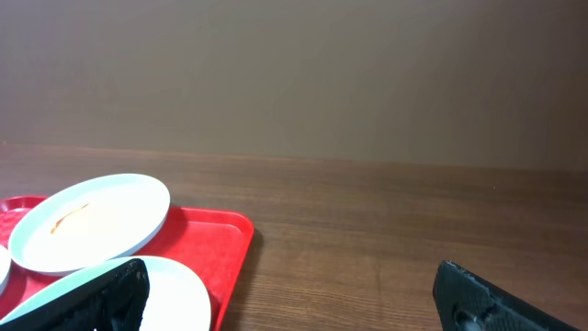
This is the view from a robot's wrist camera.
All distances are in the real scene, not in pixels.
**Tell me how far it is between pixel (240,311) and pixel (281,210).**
0.178 m

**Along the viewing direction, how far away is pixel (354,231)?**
0.401 m

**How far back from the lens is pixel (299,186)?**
0.510 m

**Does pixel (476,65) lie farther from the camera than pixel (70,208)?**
Yep

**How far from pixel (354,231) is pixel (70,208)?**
0.397 m

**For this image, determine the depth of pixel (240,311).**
0.289 m

